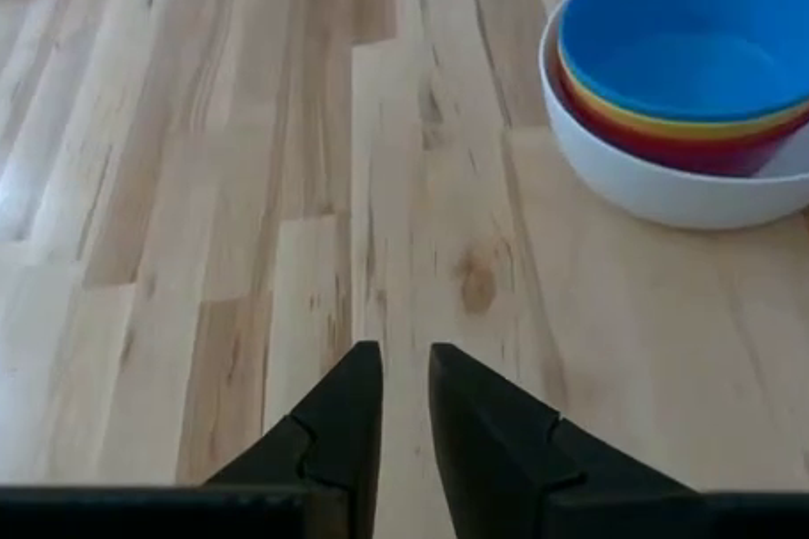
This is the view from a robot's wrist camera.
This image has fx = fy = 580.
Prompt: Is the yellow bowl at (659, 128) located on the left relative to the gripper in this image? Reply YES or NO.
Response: NO

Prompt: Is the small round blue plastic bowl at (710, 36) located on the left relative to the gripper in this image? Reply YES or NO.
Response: NO

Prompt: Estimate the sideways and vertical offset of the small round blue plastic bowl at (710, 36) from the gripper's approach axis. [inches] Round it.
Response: 7in right and 3in up

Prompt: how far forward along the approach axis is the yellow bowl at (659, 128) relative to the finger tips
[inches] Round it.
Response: around 6in

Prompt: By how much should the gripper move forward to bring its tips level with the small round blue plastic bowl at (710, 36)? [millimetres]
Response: around 230mm

